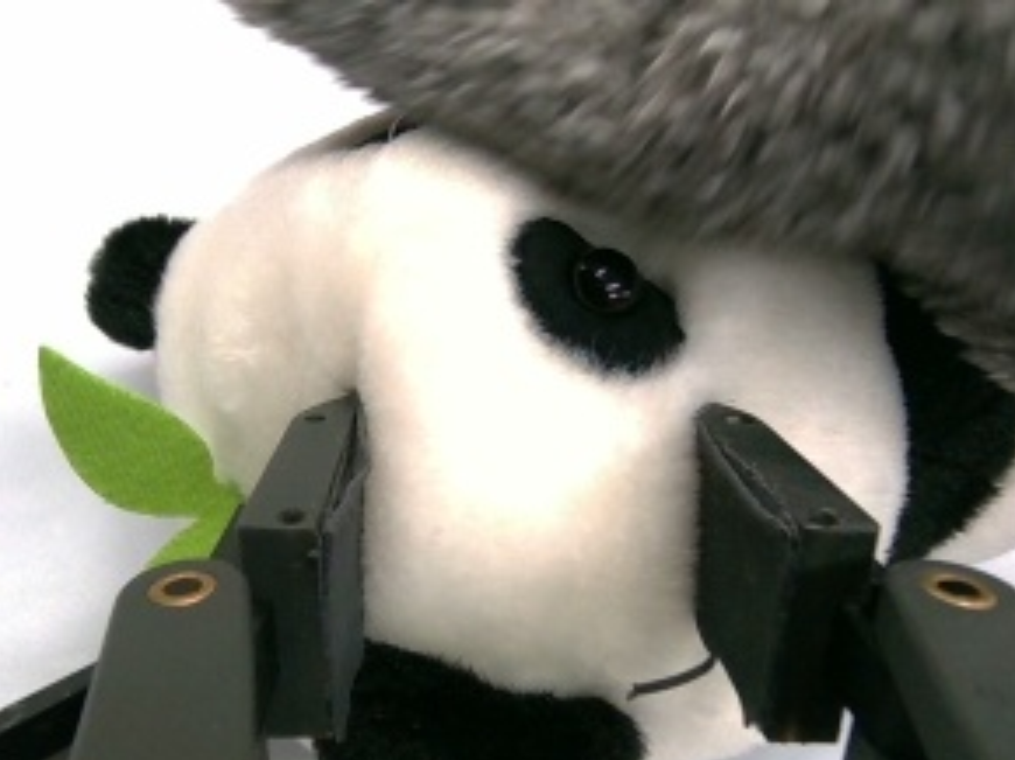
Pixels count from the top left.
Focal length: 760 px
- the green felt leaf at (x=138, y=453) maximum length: 1.2 inches.
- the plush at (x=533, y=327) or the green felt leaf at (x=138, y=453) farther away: The green felt leaf.
